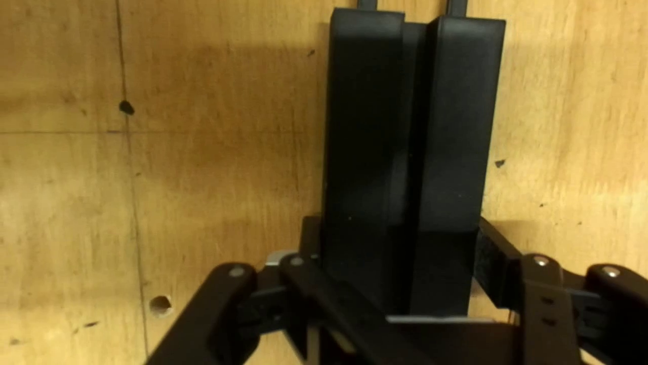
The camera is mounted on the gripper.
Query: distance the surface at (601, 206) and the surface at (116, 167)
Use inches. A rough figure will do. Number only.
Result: 9
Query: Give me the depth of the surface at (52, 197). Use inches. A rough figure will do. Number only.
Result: 6
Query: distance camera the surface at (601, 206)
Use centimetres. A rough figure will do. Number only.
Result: 17
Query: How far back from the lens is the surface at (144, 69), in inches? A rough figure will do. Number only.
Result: 6
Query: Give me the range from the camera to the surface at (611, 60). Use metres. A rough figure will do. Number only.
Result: 0.16
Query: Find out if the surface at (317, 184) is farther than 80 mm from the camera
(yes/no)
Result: yes
